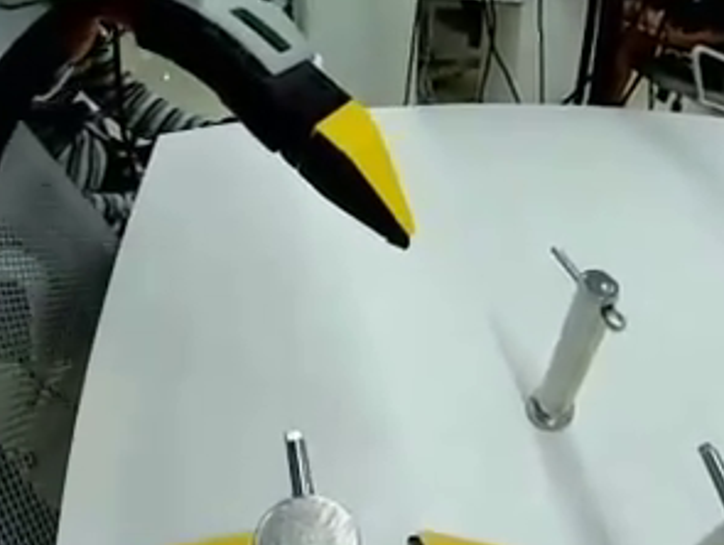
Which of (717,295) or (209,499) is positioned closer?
(209,499)

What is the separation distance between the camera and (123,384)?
191mm

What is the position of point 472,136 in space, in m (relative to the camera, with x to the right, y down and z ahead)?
(0.083, -0.101, 0.371)

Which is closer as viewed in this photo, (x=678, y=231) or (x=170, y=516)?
(x=170, y=516)

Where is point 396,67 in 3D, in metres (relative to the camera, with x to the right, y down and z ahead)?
(0.146, -0.803, 1.934)

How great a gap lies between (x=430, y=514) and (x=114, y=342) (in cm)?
15.1

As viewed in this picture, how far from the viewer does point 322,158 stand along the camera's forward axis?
6.26 inches

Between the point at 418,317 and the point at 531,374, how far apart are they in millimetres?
54

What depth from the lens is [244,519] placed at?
149 mm

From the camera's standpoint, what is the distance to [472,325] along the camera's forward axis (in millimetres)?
220

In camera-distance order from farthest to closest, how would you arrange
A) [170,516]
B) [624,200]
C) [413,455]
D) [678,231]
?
[624,200]
[678,231]
[413,455]
[170,516]

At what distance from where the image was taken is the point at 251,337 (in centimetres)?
21.2

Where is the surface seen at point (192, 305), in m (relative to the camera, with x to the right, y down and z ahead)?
(-0.077, 0.015, 0.228)

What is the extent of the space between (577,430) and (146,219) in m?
0.251

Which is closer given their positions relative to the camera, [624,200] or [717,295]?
[717,295]

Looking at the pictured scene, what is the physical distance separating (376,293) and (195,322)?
0.269ft

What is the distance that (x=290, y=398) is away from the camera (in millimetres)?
188

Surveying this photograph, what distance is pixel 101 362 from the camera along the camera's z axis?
0.656 feet

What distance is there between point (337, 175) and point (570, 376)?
0.329 feet

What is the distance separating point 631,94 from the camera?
1.984 metres

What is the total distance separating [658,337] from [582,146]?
20.3cm

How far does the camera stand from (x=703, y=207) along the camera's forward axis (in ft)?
1.014

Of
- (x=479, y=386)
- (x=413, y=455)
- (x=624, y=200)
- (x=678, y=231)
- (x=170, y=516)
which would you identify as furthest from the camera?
(x=624, y=200)
